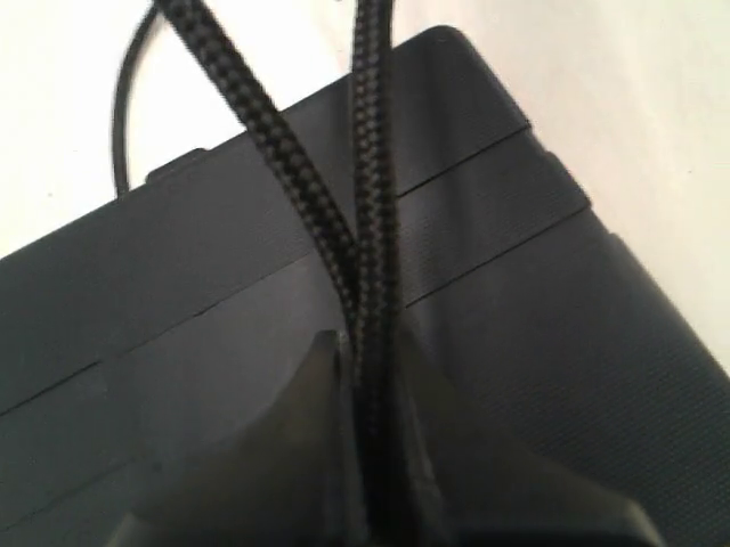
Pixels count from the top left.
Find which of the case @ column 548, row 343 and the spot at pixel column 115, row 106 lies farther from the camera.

The spot at pixel column 115, row 106, I'd say.

